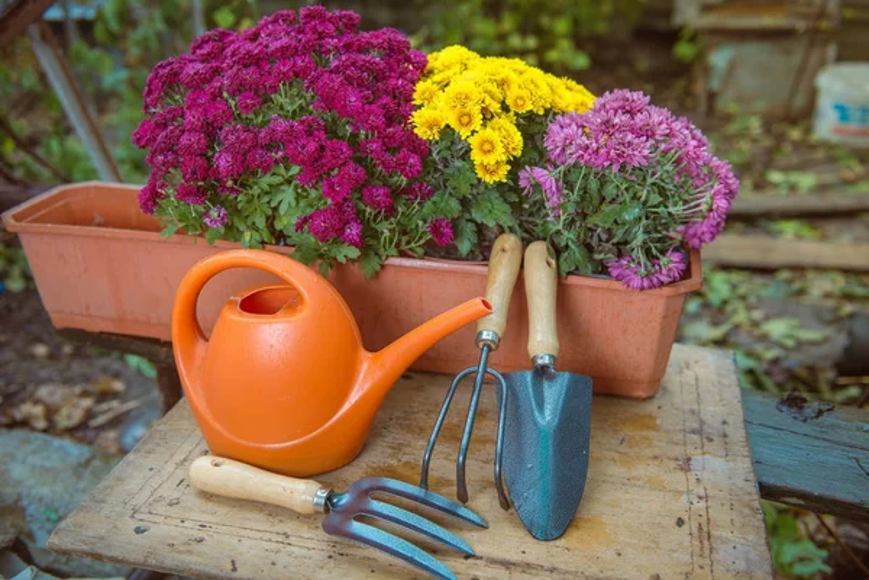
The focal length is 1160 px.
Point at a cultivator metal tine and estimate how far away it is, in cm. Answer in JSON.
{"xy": [469, 428], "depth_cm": 105.5}
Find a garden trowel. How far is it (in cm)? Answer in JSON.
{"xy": [545, 416], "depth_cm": 106.3}
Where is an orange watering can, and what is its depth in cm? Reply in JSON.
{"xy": [288, 366], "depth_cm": 105.8}
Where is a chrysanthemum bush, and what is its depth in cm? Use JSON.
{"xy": [629, 192], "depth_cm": 112.4}
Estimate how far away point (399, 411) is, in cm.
122.3
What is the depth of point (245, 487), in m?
1.06
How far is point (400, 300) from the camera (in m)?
1.22
